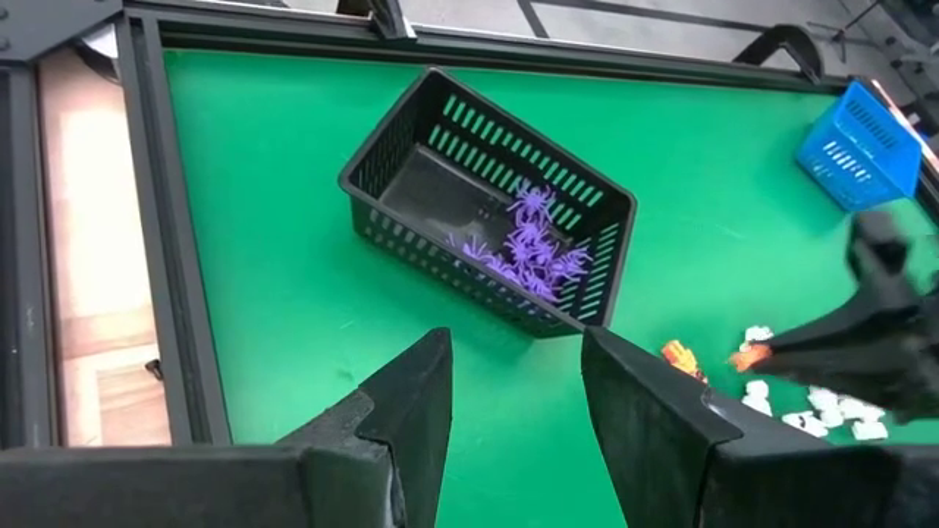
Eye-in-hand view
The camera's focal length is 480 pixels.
Projected onto the approach axis, the distance from the fingertips to the black slatted plastic bin seen at (492, 220) comes to 20.7 cm.
